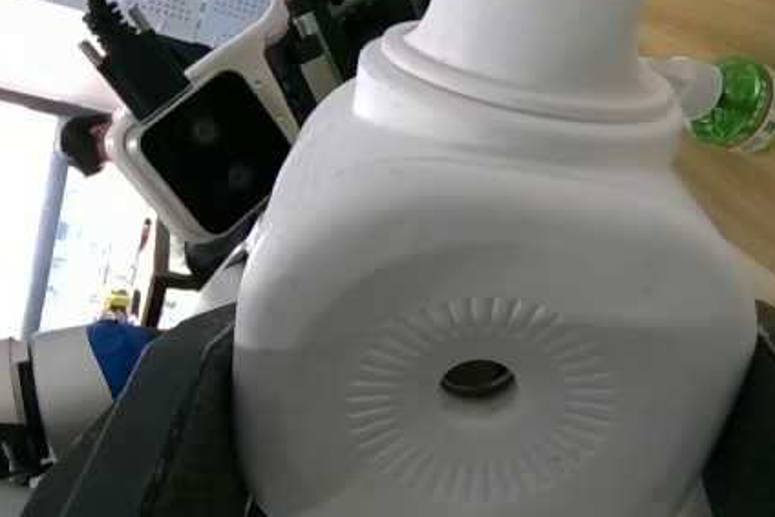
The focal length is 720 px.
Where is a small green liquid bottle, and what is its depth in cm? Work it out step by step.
Pixel: (752, 112)
Edges: (725, 147), (763, 66)
Span in pixels = sqrt((763 - 725)**2 + (147 - 66)**2) = 89 px
True span ~ 4.3 cm
Distance from the camera = focal length * true span / span in pixels = 720 * 4.3 / 89 = 34.8 cm
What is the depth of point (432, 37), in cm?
7.5
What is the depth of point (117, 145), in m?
0.206
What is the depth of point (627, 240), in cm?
7.0
